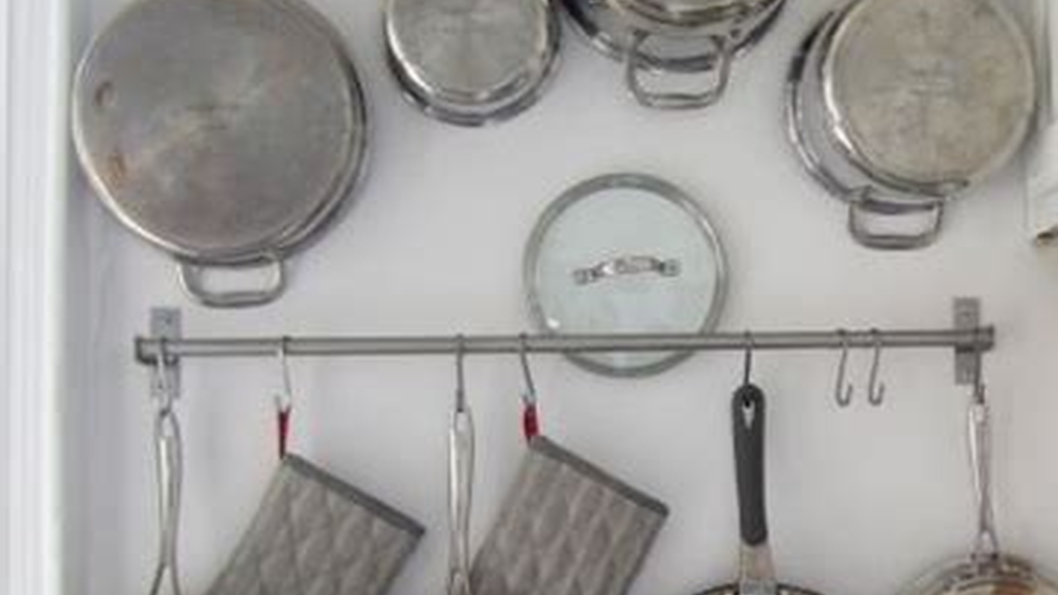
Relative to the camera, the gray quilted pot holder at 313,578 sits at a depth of 1.78 metres.
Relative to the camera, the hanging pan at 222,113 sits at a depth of 1.75 metres.
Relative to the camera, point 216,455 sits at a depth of 1.81 metres.
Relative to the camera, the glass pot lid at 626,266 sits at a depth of 1.84 metres.
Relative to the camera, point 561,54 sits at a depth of 1.84 metres.
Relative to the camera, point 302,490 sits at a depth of 1.78 metres.
